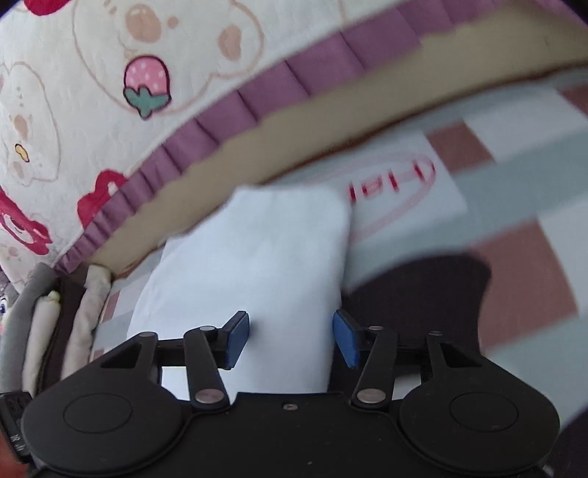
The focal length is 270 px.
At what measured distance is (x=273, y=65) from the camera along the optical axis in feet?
0.680

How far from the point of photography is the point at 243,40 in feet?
0.624

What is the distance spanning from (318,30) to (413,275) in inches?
8.18

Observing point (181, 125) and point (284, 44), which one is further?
point (181, 125)

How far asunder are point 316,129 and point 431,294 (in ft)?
0.687

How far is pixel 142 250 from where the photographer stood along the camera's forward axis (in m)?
0.467

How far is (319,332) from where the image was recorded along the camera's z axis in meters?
0.146

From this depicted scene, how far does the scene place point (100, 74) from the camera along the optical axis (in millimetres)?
201

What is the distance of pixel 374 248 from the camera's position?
19.8 centimetres

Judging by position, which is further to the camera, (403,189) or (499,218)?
(403,189)

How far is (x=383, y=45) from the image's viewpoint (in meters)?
0.170

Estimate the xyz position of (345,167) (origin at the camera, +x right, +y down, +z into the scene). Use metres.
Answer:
(0.057, -0.088, 0.265)

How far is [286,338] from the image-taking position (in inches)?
5.78

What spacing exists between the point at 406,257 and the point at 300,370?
0.105m

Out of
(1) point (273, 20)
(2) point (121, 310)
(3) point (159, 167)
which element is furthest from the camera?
(2) point (121, 310)

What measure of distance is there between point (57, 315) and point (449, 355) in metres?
0.636

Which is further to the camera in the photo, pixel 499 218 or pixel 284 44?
pixel 284 44

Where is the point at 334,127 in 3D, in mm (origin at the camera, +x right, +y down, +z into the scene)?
(49, -138, 271)

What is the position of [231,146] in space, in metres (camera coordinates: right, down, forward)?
(-0.066, -0.124, 0.294)

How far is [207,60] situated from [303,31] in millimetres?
97

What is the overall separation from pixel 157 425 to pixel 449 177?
0.233 metres

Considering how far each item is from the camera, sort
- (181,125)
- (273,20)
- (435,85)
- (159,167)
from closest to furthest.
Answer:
(273,20)
(435,85)
(181,125)
(159,167)

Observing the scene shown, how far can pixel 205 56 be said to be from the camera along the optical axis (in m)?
0.204
